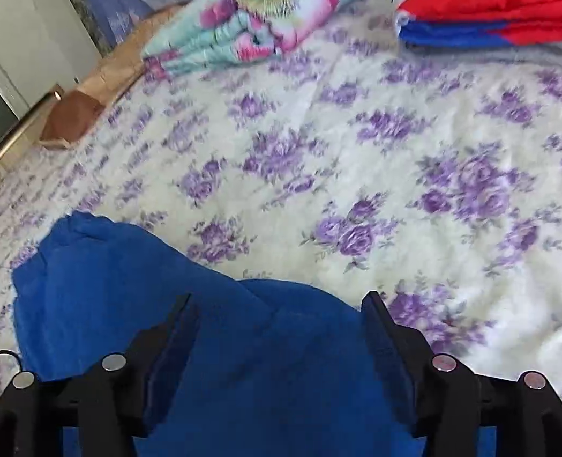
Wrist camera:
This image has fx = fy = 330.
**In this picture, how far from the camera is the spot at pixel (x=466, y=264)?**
about 15.2 centimeters

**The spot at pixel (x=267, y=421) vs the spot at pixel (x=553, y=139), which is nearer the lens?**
the spot at pixel (x=267, y=421)

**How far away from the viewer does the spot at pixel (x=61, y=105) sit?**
about 67.8 centimeters

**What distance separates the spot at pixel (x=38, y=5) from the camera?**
about 103.2 centimeters

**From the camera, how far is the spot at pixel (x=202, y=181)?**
about 29.5 centimeters

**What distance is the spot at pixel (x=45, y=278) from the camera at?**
about 22.3 centimeters

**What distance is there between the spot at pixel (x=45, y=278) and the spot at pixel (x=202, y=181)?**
about 16.8 centimeters

